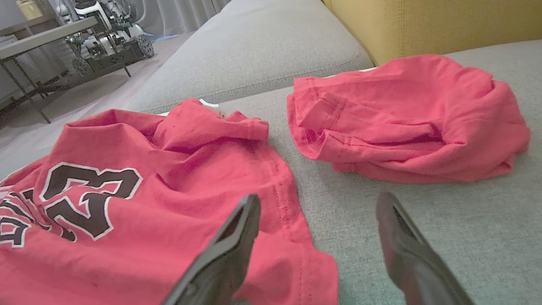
Moving sideways at a steady speed, the red cloth at pixel column 413, row 121 would exit the picture slowest by heading which way, right or left?
A: left
B: right
A: left
Scanning the photo from its right edge to its left, does the centre come after or before the red cloth at pixel column 413, row 121?
A: before
B: after
B: after
